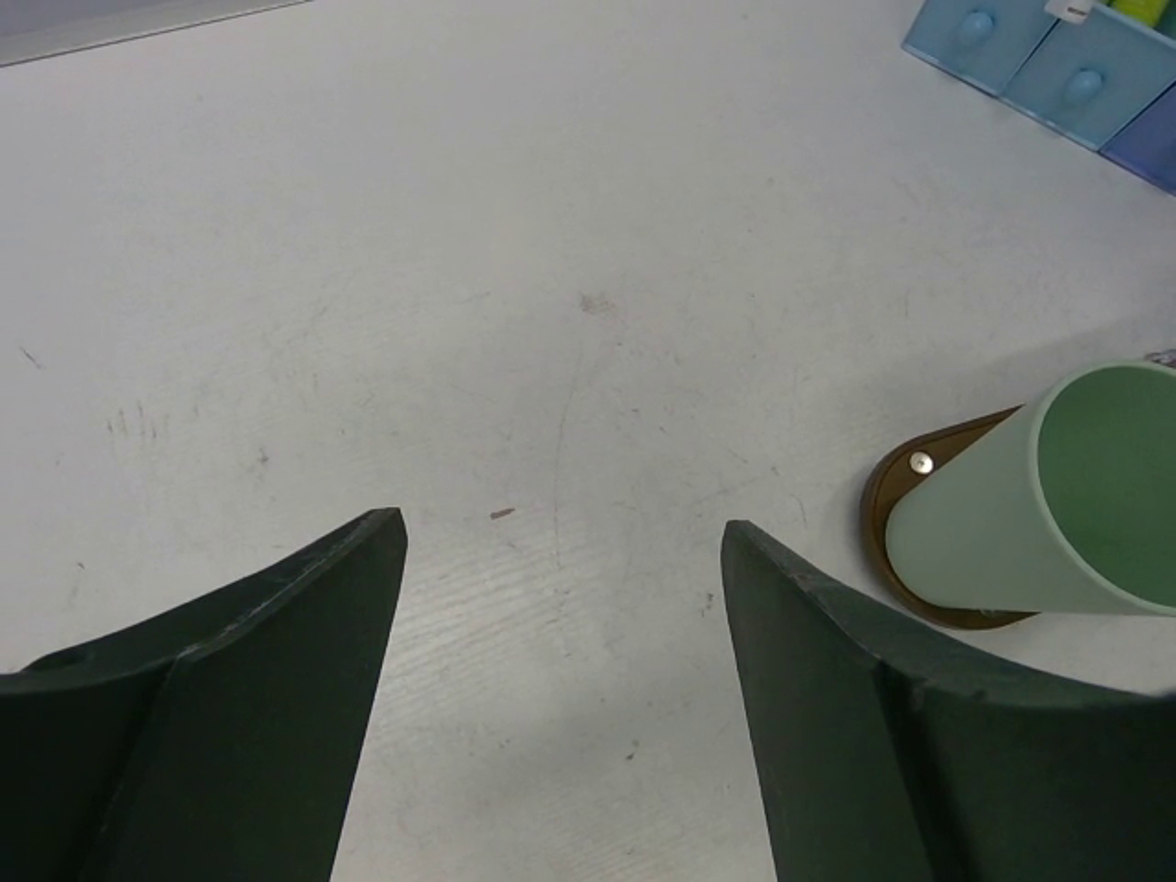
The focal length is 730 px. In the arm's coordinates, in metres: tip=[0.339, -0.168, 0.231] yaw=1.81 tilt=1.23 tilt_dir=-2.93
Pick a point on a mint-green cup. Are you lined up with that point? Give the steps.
Mint-green cup: at (1079, 515)
Going straight down, the gripper lands at: (534, 630)
Error right in the image ≈ 0.232 m
Error up in the image ≈ 0.046 m
Image right, in the arm's axes = (cos(yaw), sin(yaw)) = (cos(1.81), sin(1.81)) = (-0.237, 0.972)
Image up, in the arm's axes = (-sin(yaw), cos(yaw)) = (-0.972, -0.237)
Move = error right · image right + error up · image up = 0.232 · (-0.237, 0.972) + 0.046 · (-0.972, -0.237) = (-0.100, 0.215) m
Goal = tip + move = (0.339, -0.168) + (-0.100, 0.215) = (0.239, 0.047) m
Distance to move = √((-0.100)² + 0.215²) = 0.237 m
Lined up (within 0.02 m)? 0.237 ≥ 0.02, so no
